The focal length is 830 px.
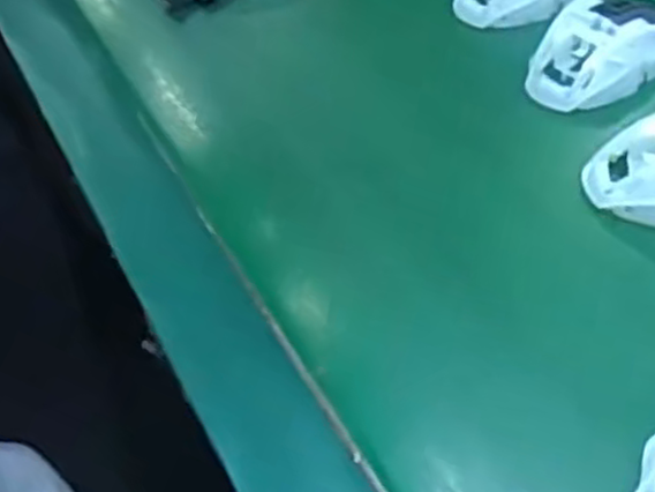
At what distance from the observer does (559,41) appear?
1.656ft

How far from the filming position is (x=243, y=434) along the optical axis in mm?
391

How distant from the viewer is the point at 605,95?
1.633 ft

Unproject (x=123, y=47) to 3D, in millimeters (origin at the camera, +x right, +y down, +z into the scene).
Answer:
(-151, -149, 628)

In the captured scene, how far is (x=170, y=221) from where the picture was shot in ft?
1.579

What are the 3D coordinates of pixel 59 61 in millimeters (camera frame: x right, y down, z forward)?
(-195, -135, 615)

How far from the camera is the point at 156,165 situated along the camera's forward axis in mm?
516

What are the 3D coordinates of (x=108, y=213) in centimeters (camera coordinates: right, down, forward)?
(-12.6, -2.0, 48.8)

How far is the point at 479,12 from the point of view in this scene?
1.867 feet

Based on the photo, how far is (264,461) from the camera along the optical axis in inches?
15.05

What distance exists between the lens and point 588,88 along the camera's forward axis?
496 mm

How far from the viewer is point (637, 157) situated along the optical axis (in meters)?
0.443
